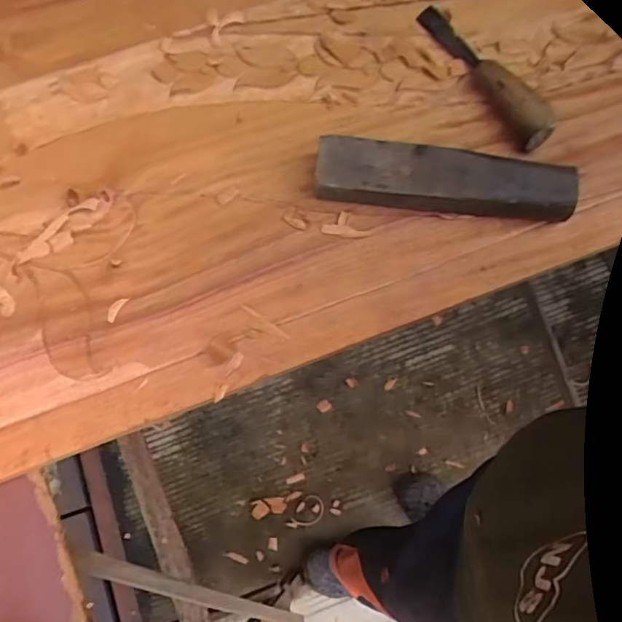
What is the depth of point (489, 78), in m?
0.569
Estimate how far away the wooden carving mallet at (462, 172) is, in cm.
55.8
